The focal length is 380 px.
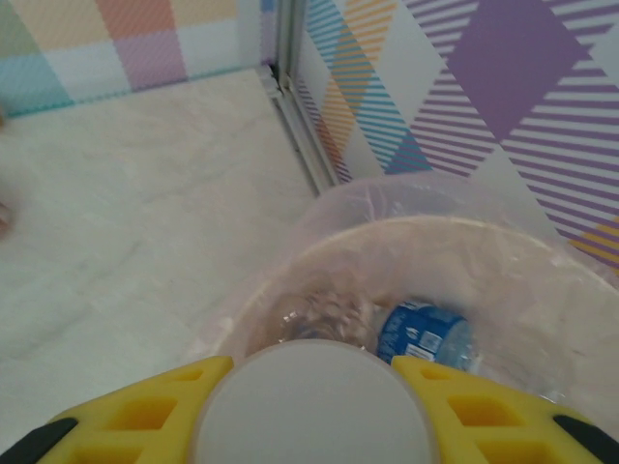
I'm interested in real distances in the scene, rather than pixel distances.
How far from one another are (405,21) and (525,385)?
12.88 inches

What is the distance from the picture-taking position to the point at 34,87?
53.0cm

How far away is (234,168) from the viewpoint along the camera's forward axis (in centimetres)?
54.9

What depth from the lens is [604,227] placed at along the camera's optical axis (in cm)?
23.8

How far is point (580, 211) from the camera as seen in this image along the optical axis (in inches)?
9.85

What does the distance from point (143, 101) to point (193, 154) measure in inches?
4.91

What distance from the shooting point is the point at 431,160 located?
0.386 metres

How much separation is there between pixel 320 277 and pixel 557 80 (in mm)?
195

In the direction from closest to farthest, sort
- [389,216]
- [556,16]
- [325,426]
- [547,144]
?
[325,426], [389,216], [556,16], [547,144]

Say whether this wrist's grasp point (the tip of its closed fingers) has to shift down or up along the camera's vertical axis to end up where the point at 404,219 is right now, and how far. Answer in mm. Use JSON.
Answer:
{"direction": "up", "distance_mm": 42}

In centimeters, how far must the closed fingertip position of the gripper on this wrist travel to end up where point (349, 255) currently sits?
12.8

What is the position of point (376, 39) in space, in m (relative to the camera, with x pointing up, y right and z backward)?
(0.211, 0.078, -0.410)

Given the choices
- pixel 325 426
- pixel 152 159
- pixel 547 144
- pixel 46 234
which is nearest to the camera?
pixel 325 426

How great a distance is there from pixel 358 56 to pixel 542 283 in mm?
346

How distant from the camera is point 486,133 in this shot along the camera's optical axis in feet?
1.006

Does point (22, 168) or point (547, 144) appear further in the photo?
point (22, 168)

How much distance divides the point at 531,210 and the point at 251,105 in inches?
17.35

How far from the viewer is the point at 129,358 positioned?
1.424 feet

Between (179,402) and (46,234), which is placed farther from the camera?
(46,234)

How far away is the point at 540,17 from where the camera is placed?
23.7 cm

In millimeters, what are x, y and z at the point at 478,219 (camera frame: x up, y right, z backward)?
(7, 95, -208)

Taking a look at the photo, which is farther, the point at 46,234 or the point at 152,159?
the point at 152,159

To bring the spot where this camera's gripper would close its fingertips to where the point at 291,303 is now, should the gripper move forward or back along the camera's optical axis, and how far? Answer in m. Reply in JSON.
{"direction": "forward", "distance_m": 0.111}

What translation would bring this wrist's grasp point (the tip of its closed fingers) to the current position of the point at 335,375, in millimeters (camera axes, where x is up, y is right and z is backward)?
(9, 4, 24)

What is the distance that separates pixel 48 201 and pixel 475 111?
516 millimetres

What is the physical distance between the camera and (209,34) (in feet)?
1.846

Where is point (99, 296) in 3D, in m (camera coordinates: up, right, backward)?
(-0.076, -0.249, -0.457)
